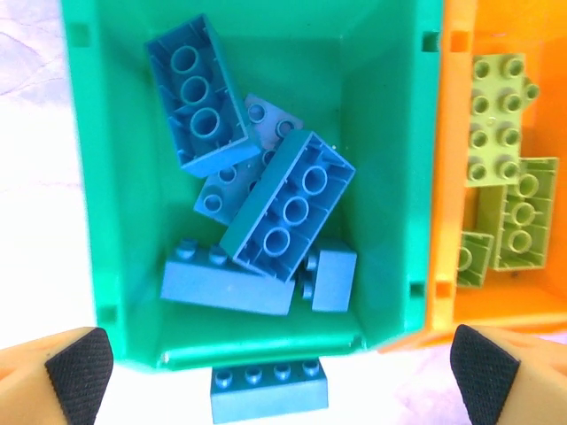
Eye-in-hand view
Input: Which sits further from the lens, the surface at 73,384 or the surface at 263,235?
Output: surface at 263,235
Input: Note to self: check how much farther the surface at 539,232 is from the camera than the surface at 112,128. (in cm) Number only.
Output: 8.3
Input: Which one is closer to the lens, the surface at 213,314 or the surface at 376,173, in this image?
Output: surface at 376,173
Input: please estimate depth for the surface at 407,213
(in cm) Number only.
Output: 12.7
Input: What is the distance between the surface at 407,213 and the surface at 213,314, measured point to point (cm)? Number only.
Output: 10.6
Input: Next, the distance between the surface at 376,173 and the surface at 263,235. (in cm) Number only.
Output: 5.6
